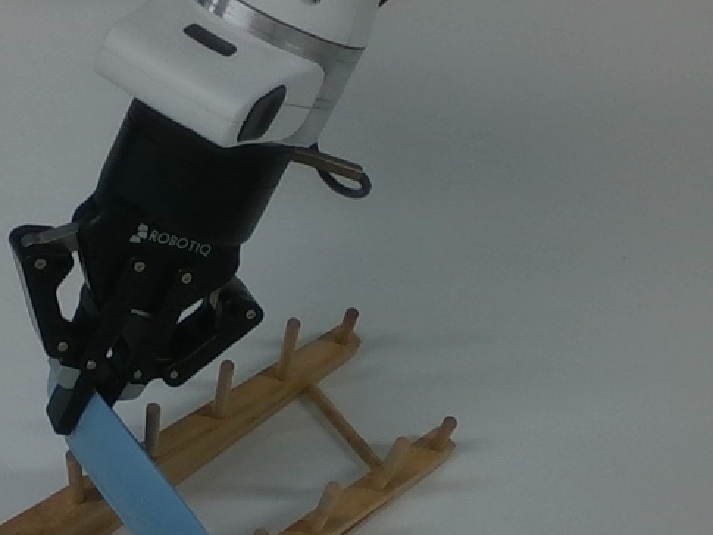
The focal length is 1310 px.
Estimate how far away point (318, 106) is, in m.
0.55
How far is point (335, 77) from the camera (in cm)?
54.2
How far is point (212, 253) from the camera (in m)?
0.60
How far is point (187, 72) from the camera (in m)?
0.49
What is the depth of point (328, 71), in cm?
53.6
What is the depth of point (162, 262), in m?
0.60
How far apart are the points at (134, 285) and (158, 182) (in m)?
0.05
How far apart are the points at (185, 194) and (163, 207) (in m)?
0.01
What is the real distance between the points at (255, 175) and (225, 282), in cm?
7.3
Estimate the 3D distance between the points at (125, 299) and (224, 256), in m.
0.05
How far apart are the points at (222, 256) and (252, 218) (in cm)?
3.7
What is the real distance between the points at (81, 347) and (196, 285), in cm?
6.1
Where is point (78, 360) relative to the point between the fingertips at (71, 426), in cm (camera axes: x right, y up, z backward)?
0.6, 3.3, 3.4
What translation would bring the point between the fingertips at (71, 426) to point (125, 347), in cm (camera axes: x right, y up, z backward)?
2.7, 3.9, 1.2
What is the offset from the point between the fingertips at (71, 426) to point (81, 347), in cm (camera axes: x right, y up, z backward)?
0.8, 3.9, 3.6
